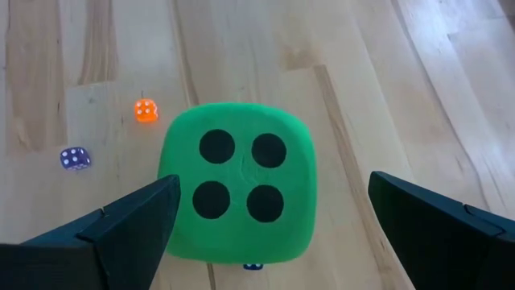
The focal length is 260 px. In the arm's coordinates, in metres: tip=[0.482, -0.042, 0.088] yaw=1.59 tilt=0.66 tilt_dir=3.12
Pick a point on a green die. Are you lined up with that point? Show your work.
Green die: at (238, 152)
Where the gripper would land if it went straight down: (277, 191)
Gap right in the image ~ -0.019 m
Gap up in the image ~ 0.019 m
Image right, in the arm's axes = (cos(yaw), sin(yaw)) = (cos(1.59), sin(1.59)) = (-0.019, 1.000)
Image up, in the arm's axes = (-sin(yaw), cos(yaw)) = (-1.000, -0.019)
Move = gap right * image right + gap up * image up = -0.019 * (-0.019, 1.000) + 0.019 * (-1.000, -0.019) = (-0.019, -0.019) m
Goal = tip + move = (0.482, -0.042) + (-0.019, -0.019) = (0.463, -0.061) m
Distance to move = sqrt((-0.019)**2 + (-0.019)**2) = 0.027 m
Lined up (within 0.02 m)? 0.027 >= 0.02, so no
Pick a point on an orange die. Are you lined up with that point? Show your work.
Orange die: at (146, 107)
Where the gripper would land if it went straight down: (277, 191)
Gap right in the image ~ -0.092 m
Gap up in the image ~ 0.070 m
Image right, in the arm's axes = (cos(yaw), sin(yaw)) = (cos(1.59), sin(1.59)) = (-0.019, 1.000)
Image up, in the arm's axes = (-sin(yaw), cos(yaw)) = (-1.000, -0.019)
Move = gap right * image right + gap up * image up = -0.092 * (-0.019, 1.000) + 0.070 * (-1.000, -0.019) = (-0.068, -0.093) m
Goal = tip + move = (0.482, -0.042) + (-0.068, -0.093) = (0.414, -0.135) m
Distance to move = sqrt((-0.068)**2 + (-0.093)**2) = 0.115 m
Lined up (within 0.02 m)? 0.115 >= 0.02, so no
